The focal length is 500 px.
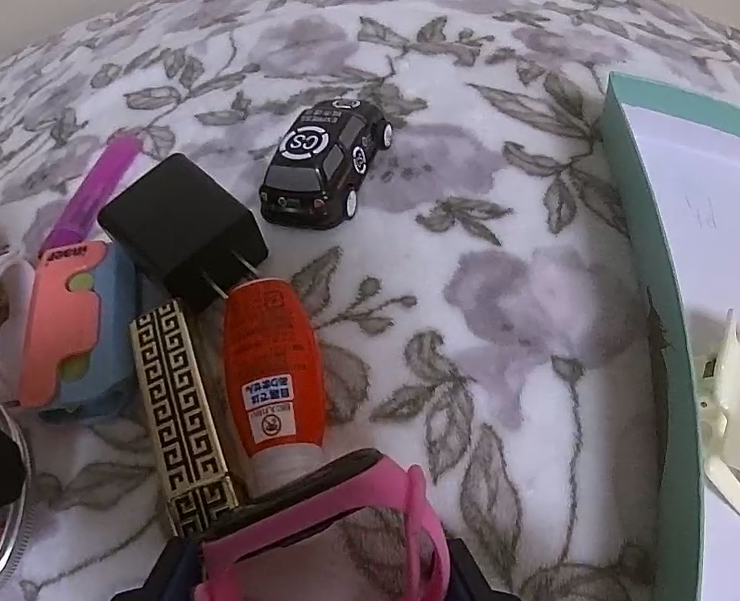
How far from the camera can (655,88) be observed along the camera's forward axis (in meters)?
0.175

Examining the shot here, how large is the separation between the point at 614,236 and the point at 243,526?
156mm

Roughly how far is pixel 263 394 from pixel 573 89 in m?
0.208

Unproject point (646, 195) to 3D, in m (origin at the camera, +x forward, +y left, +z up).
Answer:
(0.140, -0.088, 0.038)

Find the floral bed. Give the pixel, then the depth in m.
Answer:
[465, 234], 0.171 m

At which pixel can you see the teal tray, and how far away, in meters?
[656, 299], 0.131 meters

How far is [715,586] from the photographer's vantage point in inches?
3.74

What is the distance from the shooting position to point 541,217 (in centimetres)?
17.3

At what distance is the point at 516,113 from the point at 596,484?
162mm

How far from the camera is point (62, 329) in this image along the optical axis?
5.58 inches

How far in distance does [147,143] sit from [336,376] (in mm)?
175

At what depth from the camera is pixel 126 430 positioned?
141mm

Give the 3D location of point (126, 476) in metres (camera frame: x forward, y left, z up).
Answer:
(0.133, 0.075, -0.052)

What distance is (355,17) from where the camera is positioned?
281mm

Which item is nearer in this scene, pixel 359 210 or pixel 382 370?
pixel 382 370

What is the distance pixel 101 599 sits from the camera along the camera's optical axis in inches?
4.33

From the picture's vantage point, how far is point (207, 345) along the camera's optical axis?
15.6 cm

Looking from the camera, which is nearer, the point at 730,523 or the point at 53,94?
the point at 730,523

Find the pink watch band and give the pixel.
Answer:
[326,575]

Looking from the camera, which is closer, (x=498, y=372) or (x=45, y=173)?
(x=498, y=372)
